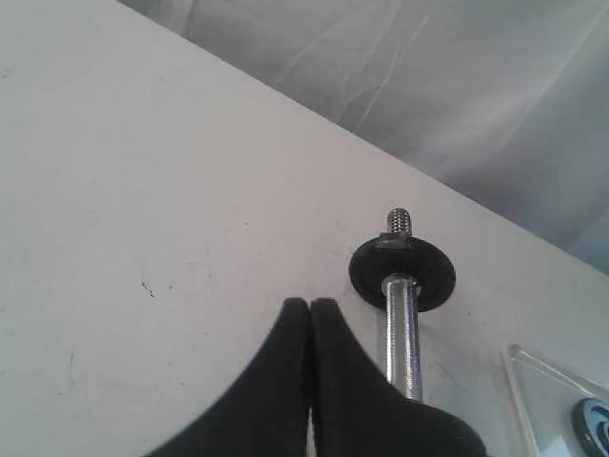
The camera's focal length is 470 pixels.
Q: I'm trying to figure out if the surface at (18, 29) or the surface at (482, 60) is closer to the camera. Which?
A: The surface at (18, 29)
Q: I'm trying to figure out if the surface at (235, 327) or the surface at (33, 363) is closer to the camera. Which?
A: The surface at (33, 363)
Q: How far would I have to move to get from the surface at (235, 327) to the surface at (33, 363) in a straight line in inches? No need to be exact.
A: 5 inches
Q: Compute the depth of the surface at (500, 147) in camera coordinates. Give it in inches. No need to be exact.
A: 29 inches
Q: How far is the surface at (416, 28) from me, looking through this camera in inches? No need to be exact.
A: 26 inches
Q: Let me check the distance from the surface at (482, 60) to the surface at (18, 29). Give it in inches. No need to be exact.
A: 23 inches
Q: How far off is the surface at (601, 52) from whoever took this picture in inches? No need to be exact.
A: 26 inches
